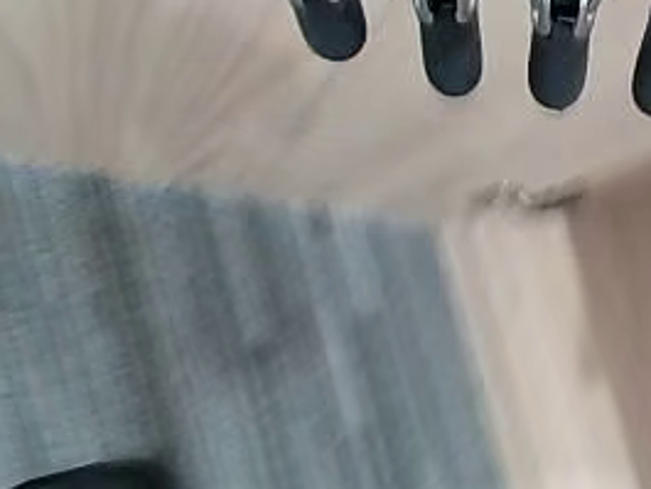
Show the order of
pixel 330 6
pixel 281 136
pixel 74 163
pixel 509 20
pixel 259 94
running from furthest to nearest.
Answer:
1. pixel 74 163
2. pixel 281 136
3. pixel 259 94
4. pixel 509 20
5. pixel 330 6

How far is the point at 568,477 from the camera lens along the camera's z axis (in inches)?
25.17

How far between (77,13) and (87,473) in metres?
0.361

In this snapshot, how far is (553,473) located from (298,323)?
25.6 cm

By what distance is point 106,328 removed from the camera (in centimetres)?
60.9

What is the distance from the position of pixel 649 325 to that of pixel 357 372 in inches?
11.11

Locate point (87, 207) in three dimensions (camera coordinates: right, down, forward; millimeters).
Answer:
(-167, -26, 617)

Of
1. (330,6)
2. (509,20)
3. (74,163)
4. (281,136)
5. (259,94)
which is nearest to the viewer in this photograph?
(330,6)

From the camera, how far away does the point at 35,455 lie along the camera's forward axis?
58.1 cm

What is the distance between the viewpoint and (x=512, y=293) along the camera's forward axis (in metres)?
0.651

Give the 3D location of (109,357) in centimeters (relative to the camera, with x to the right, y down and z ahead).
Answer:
(-15.1, 8.3, 60.7)

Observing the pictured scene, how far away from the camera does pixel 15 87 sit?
44.3cm

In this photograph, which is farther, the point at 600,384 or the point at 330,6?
the point at 600,384

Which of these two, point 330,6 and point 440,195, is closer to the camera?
point 330,6

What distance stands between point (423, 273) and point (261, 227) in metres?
0.150

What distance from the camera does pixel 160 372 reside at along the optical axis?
61.6 cm

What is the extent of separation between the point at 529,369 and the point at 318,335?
0.183 meters

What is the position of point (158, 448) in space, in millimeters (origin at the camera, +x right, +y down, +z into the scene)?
(-119, 152, 607)

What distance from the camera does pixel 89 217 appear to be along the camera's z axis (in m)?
0.617

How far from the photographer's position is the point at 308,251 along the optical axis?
669 mm

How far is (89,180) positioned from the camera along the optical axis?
61.9cm

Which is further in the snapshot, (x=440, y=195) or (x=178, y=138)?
(x=440, y=195)

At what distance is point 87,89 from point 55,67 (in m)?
0.026
